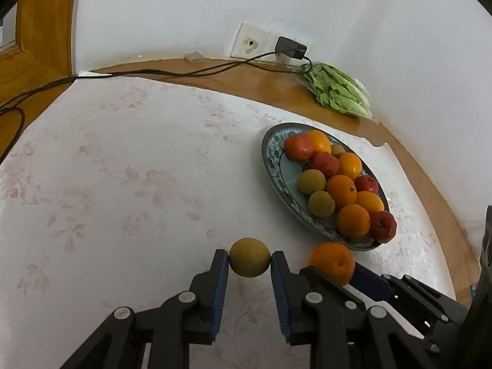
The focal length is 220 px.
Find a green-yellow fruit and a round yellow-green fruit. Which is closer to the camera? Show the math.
Green-yellow fruit: pixel (249, 255), depth ≈ 11.5 cm
Round yellow-green fruit: pixel (321, 203), depth ≈ 18.1 cm
Compare the depths: 11.5 < 18.1
Closer to the camera: green-yellow fruit
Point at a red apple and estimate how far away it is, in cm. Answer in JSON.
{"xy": [383, 223], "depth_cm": 16.9}
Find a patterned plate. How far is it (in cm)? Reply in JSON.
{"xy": [284, 172], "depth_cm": 21.1}
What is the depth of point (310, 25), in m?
0.427
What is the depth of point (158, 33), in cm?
27.3
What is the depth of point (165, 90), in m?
0.253
